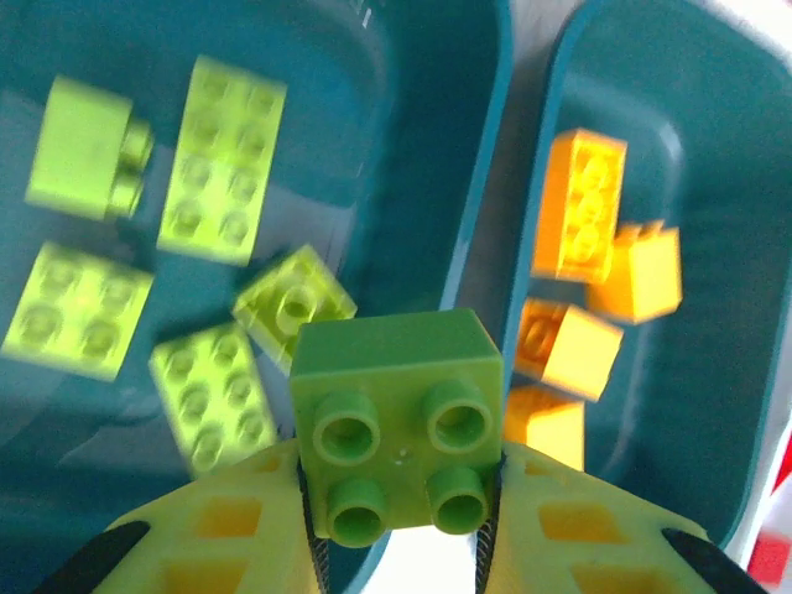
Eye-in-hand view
If the photo were flipped upside down, which of the green brick at (397,395) or the light green square lego at (81,303) would end up nearer the top edge?
Answer: The green brick.
Would the light green square lego at (81,303) sit on the left once the photo is rotated through 180 degrees?
Answer: No.
If this photo were printed as a transparency, would the light green square lego at (81,303) appear on the right or left when viewed face-down?
Answer: Right.
